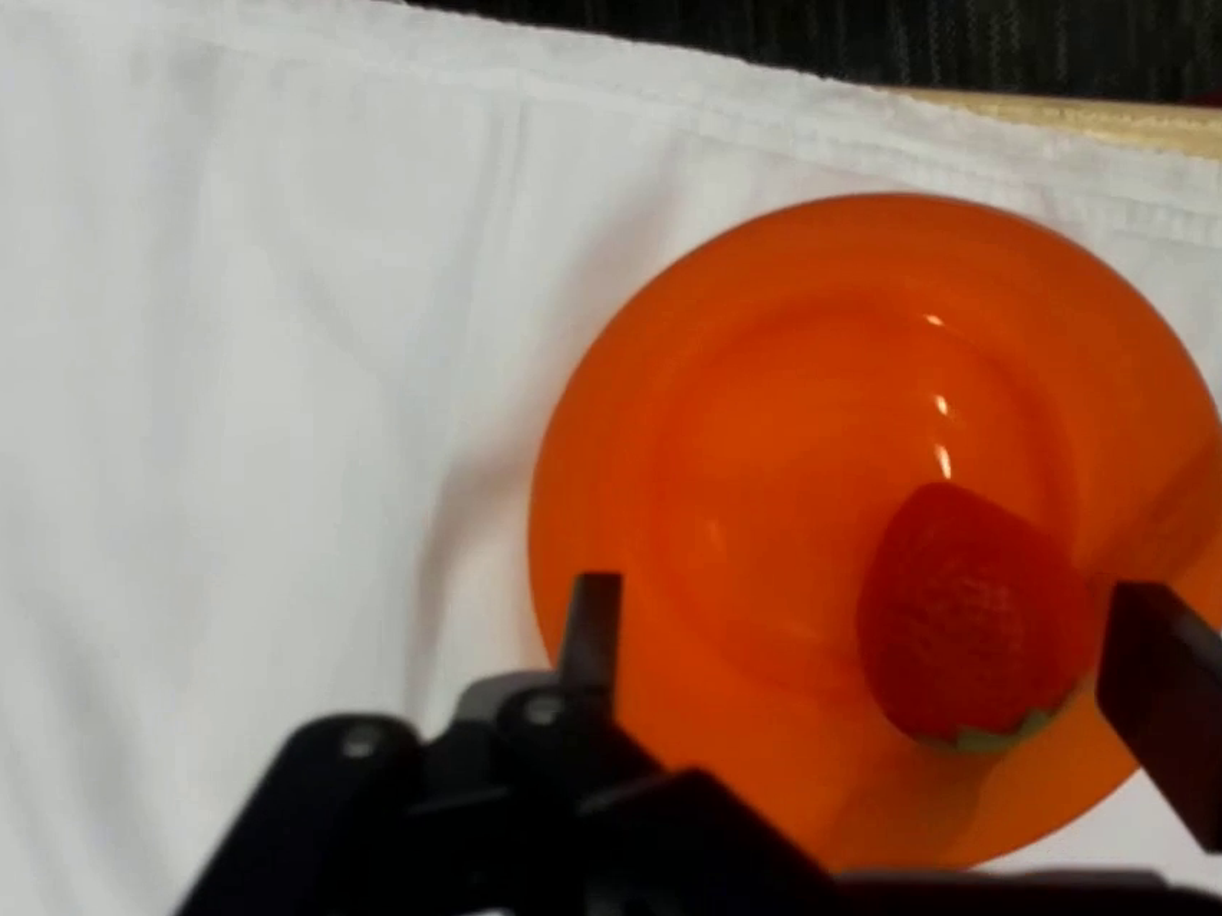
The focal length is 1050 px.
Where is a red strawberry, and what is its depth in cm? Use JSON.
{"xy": [977, 619], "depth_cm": 18.0}
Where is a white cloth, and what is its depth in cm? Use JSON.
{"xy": [204, 253], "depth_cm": 22.4}
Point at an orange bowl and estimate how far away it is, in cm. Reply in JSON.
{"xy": [888, 342], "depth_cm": 19.2}
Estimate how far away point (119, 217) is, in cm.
22.4
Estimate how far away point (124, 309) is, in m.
0.23
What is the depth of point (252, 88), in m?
0.22
